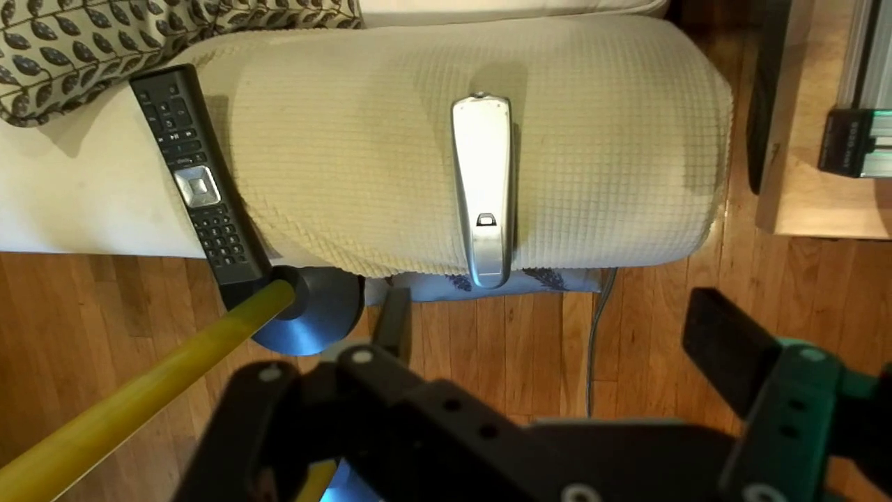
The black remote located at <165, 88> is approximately 1.8 inches in width.
